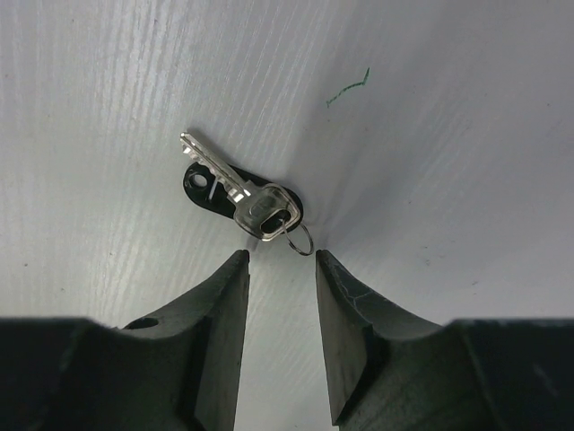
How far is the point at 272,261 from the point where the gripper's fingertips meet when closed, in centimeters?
0.9

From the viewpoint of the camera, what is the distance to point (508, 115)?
0.369 feet

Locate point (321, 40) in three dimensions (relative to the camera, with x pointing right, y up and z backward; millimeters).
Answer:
(10, 53, -104)

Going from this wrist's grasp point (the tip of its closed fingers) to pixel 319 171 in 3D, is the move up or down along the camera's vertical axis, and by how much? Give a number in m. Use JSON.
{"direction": "up", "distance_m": 0.034}

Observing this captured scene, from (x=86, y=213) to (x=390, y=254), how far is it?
131mm

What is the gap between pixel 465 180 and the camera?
0.417 feet

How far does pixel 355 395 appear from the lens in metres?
0.070

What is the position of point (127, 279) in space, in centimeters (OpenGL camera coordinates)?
(-7.8, -3.1, -17.1)

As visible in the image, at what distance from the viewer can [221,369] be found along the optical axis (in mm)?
82

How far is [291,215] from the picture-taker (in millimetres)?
139

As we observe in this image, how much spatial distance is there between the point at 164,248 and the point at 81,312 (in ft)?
0.247

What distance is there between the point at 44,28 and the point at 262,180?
8.3 centimetres

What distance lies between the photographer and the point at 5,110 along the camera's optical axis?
124 millimetres

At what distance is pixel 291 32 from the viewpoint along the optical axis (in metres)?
0.103

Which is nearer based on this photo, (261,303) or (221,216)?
(221,216)

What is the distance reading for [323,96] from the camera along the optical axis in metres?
0.113

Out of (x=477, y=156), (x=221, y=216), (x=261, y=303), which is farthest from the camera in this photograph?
(x=261, y=303)

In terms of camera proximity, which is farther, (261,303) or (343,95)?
(261,303)

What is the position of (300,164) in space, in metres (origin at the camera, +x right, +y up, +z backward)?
(0.005, 0.019, -0.128)

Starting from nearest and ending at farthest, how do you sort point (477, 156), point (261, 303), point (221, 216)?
1. point (477, 156)
2. point (221, 216)
3. point (261, 303)

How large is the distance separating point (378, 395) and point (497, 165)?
0.322ft

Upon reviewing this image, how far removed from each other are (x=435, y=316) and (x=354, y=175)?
8.9cm

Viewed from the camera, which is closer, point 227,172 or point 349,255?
point 227,172

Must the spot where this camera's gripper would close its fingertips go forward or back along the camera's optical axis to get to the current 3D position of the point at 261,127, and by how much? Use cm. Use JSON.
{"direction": "back", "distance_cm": 2.8}

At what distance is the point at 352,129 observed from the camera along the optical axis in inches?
4.70

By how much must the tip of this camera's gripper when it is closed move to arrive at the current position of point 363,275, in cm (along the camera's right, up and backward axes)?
(3.6, -0.9, -0.8)

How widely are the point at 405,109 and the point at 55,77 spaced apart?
0.117m
